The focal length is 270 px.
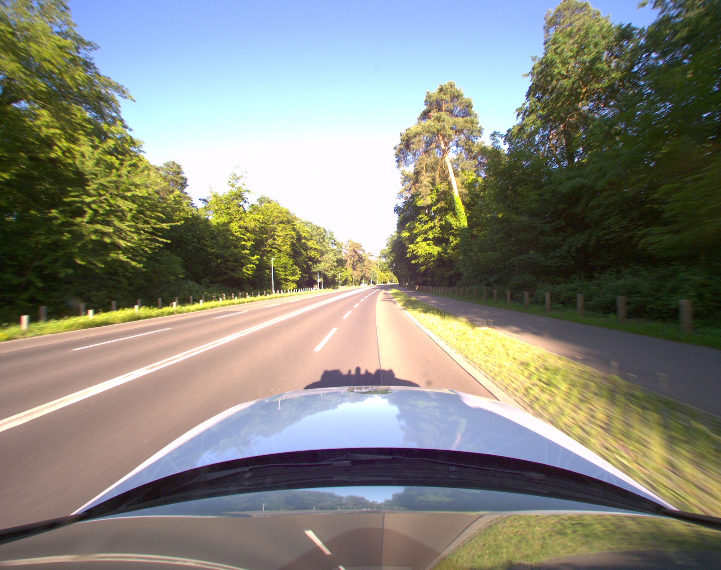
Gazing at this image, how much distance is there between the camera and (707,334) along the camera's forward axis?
5.76 metres

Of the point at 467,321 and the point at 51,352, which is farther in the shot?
the point at 467,321

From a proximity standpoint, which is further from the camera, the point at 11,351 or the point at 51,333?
the point at 51,333

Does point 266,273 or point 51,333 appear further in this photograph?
point 266,273

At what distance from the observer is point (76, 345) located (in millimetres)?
6736

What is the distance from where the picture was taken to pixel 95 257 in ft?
45.9

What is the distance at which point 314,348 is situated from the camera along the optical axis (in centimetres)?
641

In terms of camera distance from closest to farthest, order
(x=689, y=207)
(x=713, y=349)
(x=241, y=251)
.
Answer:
(x=713, y=349), (x=689, y=207), (x=241, y=251)

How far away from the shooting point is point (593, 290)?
1003cm

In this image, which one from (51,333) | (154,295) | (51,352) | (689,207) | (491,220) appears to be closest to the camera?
(51,352)

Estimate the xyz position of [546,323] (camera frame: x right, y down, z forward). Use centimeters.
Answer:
(589, 129, 876)

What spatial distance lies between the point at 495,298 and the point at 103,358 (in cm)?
1666

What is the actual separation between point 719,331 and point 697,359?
2.10 m

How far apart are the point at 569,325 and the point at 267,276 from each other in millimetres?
38203

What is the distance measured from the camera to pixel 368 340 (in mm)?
7110

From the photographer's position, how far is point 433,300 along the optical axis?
2154cm

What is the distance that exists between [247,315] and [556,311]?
13.4 m

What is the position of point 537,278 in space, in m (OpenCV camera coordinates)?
(9.27, -0.27, 14.57)

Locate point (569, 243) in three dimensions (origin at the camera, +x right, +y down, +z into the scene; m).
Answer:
(9.85, -1.88, 13.04)

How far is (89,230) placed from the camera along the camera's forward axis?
1322cm

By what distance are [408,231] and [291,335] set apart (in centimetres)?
3124

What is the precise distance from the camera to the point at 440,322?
9.92 m

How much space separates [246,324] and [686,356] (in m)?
11.5
